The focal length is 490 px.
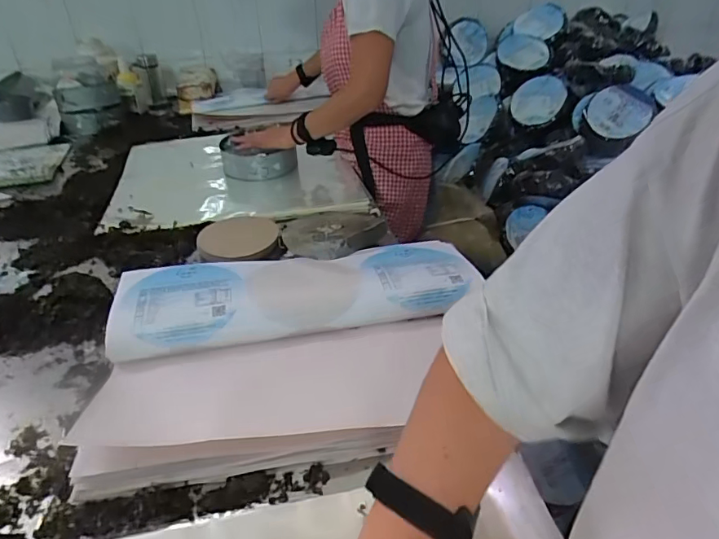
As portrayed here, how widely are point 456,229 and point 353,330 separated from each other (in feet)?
2.057

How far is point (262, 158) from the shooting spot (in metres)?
1.122

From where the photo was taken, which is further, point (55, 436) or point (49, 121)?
point (49, 121)

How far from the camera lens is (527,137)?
140.4 cm

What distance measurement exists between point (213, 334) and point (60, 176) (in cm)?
87.6

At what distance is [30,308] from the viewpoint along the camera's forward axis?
73.0cm

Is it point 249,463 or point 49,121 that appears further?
point 49,121

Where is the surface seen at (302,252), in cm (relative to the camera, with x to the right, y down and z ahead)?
(-9.3, -2.7, 80.0)

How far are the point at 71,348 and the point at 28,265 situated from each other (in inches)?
11.42

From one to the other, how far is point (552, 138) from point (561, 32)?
1.487 ft

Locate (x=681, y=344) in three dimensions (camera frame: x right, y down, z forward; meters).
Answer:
(0.156, 0.037, 0.241)

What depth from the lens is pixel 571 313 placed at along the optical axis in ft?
0.955

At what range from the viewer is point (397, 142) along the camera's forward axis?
1.072 m

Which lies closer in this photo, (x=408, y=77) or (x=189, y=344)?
(x=189, y=344)

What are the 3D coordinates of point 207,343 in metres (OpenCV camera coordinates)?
(-0.195, 0.096, 0.626)

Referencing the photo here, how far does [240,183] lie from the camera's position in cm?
114.0

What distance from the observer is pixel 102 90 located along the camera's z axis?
154.0 centimetres

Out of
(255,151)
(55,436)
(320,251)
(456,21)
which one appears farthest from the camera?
(456,21)

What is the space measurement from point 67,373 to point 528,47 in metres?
1.499

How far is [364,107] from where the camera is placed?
106.4cm

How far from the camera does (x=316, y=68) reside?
5.043ft

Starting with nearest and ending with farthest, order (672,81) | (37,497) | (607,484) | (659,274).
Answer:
(659,274) < (607,484) < (37,497) < (672,81)

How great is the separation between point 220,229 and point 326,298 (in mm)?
371
